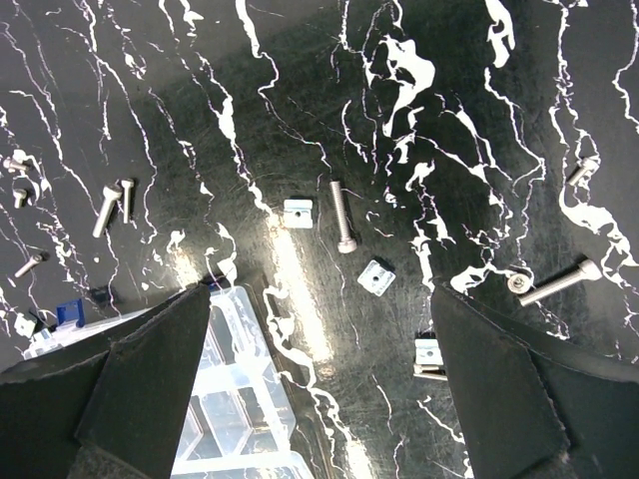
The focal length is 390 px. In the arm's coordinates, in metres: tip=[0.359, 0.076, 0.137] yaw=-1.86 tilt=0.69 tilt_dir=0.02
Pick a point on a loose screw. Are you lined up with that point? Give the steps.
Loose screw: pixel (342, 216)
Spot straight below the gripper: (365, 233)
Offset right in the picture ≈ -0.014 m
Offset up in the picture ≈ 0.012 m
Picture right, in the arm's axes = (cos(yaw), sin(yaw)) = (cos(-1.86), sin(-1.86)) = (-0.285, -0.958)
Picture up, in the arm's axes = (-sin(yaw), cos(yaw)) = (0.958, -0.285)
Move = offset right · picture right + offset up · picture up = -0.014 · (-0.285, -0.958) + 0.012 · (0.958, -0.285) = (0.015, 0.010) m
Goal = tip + move = (0.359, 0.076) + (0.015, 0.010) = (0.374, 0.086) m
Length of the move = √(0.015² + 0.010²) = 0.018 m
Lined up (within 0.02 m)? 0.018 < 0.02, so yes
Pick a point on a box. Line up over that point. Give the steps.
Box: pixel (232, 397)
Spot straight below the gripper: (365, 233)
Offset right in the picture ≈ -0.106 m
Offset up in the picture ≈ -0.140 m
Picture right, in the arm's axes = (cos(yaw), sin(yaw)) = (cos(-1.86), sin(-1.86)) = (-0.285, -0.958)
Picture up, in the arm's axes = (-sin(yaw), cos(yaw)) = (0.958, -0.285)
Move = offset right · picture right + offset up · picture up = -0.106 · (-0.285, -0.958) + (-0.140) · (0.958, -0.285) = (-0.104, 0.141) m
Goal = tip + move = (0.359, 0.076) + (-0.104, 0.141) = (0.255, 0.217) m
Length of the move = √((-0.104)² + 0.141²) = 0.175 m
Already lined up (within 0.02 m)? 0.175 ≥ 0.02, so no
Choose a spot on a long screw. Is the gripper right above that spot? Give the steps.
Long screw: pixel (559, 282)
Spot straight below the gripper: (365, 233)
Offset right in the picture ≈ 0.123 m
Offset up in the picture ≈ -0.027 m
Picture right, in the arm's axes = (cos(yaw), sin(yaw)) = (cos(-1.86), sin(-1.86)) = (-0.285, -0.958)
Picture up, in the arm's axes = (-sin(yaw), cos(yaw)) = (0.958, -0.285)
Move = offset right · picture right + offset up · picture up = 0.123 · (-0.285, -0.958) + (-0.027) · (0.958, -0.285) = (-0.061, -0.110) m
Goal = tip + move = (0.359, 0.076) + (-0.061, -0.110) = (0.298, -0.034) m
Length of the move = √((-0.061)² + (-0.110)²) = 0.126 m
Lined up (within 0.02 m)? 0.126 ≥ 0.02, so no
